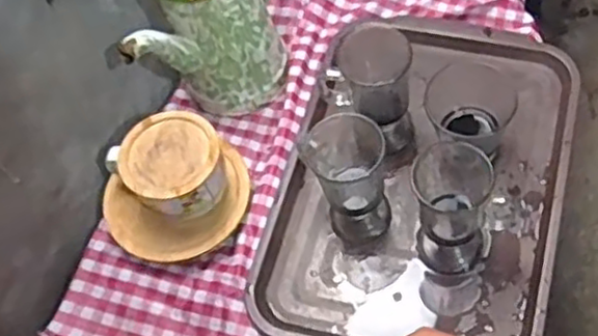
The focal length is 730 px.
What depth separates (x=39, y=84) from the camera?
75.4cm

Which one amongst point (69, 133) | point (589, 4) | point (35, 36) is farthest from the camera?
point (589, 4)

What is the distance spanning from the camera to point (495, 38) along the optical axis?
0.89 m

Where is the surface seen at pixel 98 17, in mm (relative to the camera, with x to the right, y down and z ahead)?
(-210, -160, 817)

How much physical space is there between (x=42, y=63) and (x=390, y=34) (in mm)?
342

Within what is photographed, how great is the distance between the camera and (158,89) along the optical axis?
3.156 feet

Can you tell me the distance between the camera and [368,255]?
818mm

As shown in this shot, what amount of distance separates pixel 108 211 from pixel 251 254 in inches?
6.50

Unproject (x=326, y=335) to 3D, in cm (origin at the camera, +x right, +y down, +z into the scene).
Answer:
(3.0, 17.2, 75.3)

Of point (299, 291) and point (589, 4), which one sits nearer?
point (299, 291)

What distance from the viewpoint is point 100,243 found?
858 mm

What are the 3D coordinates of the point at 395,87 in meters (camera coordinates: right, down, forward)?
(0.102, -0.085, 0.768)

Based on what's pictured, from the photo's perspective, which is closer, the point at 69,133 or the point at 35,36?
the point at 35,36

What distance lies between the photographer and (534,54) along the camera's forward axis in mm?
871

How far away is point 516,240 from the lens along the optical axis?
769mm

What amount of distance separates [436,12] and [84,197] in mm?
473

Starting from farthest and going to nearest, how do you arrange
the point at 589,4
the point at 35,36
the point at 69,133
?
the point at 589,4
the point at 69,133
the point at 35,36

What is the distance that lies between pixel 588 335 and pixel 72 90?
3.605 ft

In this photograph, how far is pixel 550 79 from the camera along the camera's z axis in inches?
33.67

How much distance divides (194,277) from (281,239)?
0.10m

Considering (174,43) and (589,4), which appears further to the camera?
(589,4)

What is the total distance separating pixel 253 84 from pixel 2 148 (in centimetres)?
28.4

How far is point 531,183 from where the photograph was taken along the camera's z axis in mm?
798
